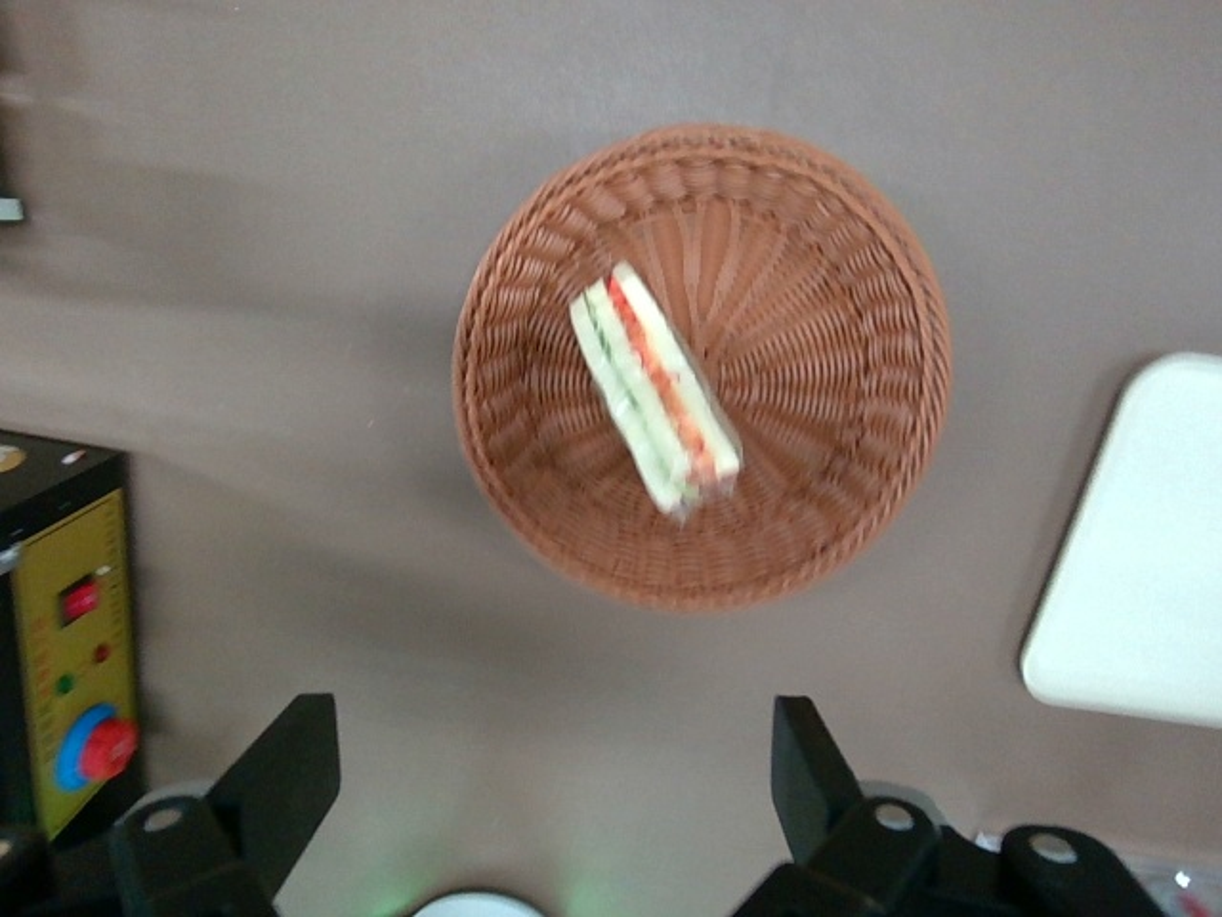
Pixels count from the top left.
Suppose the left side of the image were blacked out. Would the part of the tray at column 1146, row 554 be hidden?
(A) yes (B) no
(B) no
If I flick the basket at column 841, row 251 sideways toward whichever left-or-right border of the image is closest, does it go right or left?
(A) right (B) left
(A) right
Which would you need a smaller bag to carry, the basket at column 841, row 251 or the sandwich?
(A) the sandwich (B) the basket
(A) the sandwich
